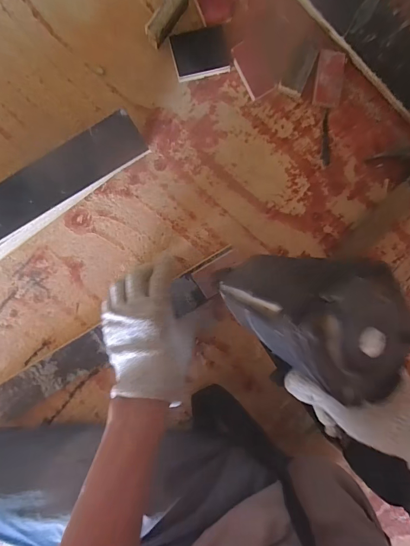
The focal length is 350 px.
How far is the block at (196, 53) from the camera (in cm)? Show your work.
Opposite edges: (173, 60), (228, 47)
Real size ~ 6.6 cm
Size in the image = sqrt((228 - 173)**2 + (60 - 47)**2) = 57 px
Distance = focal length * real size / size in the image = 350 * 6.6 / 57 = 40.5 cm
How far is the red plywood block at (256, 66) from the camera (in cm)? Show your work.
Opposite edges: (240, 41), (266, 94)
Real size ~ 7.1 cm
Size in the image = sqrt((266 - 240)**2 + (94 - 41)**2) = 59 px
Distance = focal length * real size / size in the image = 350 * 7.1 / 59 = 42.1 cm
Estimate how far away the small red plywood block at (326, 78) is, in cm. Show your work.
Opposite edges: (334, 50), (324, 107)
Real size ~ 7.1 cm
Size in the image = sqrt((334 - 324)**2 + (107 - 50)**2) = 58 px
Distance = focal length * real size / size in the image = 350 * 7.1 / 58 = 42.8 cm
